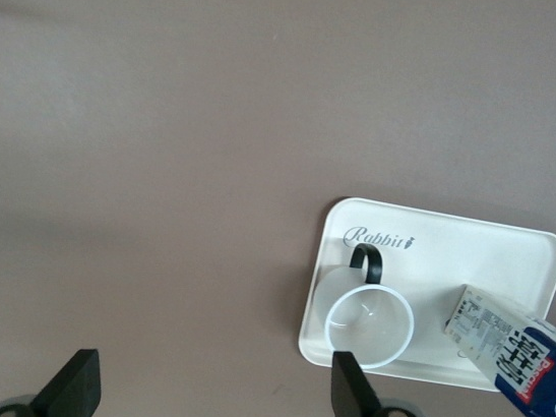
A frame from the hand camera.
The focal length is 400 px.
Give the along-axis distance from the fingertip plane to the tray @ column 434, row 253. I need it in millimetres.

328mm

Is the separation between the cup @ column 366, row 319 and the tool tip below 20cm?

no

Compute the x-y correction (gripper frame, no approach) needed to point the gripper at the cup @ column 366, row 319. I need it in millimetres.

172mm to the right, 91mm down

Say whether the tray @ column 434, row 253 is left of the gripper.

no

